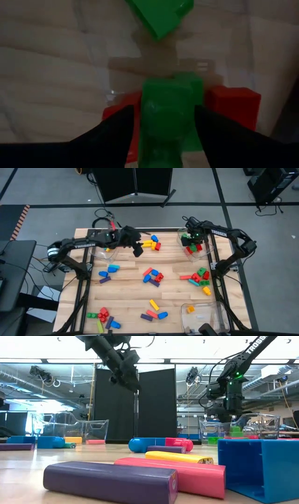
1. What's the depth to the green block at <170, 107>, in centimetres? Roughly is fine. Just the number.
10
